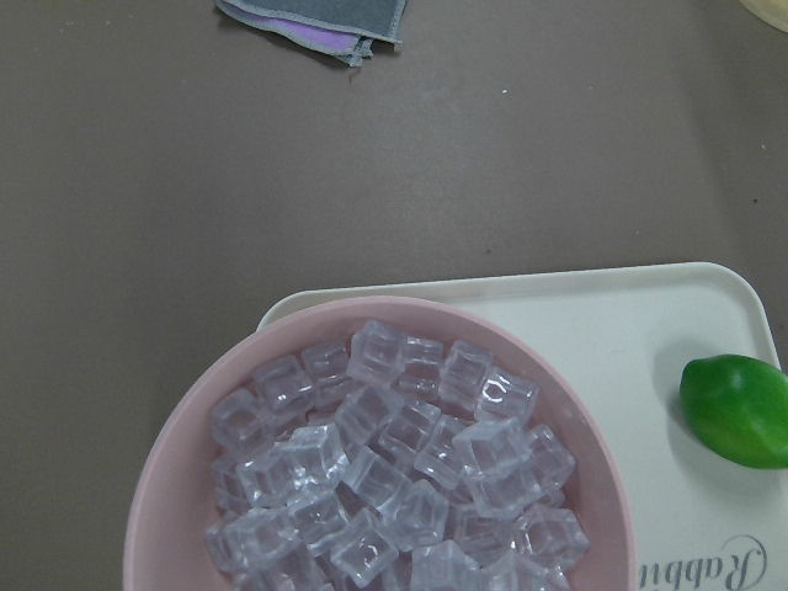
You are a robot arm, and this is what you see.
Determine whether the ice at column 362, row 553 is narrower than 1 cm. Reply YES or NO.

NO

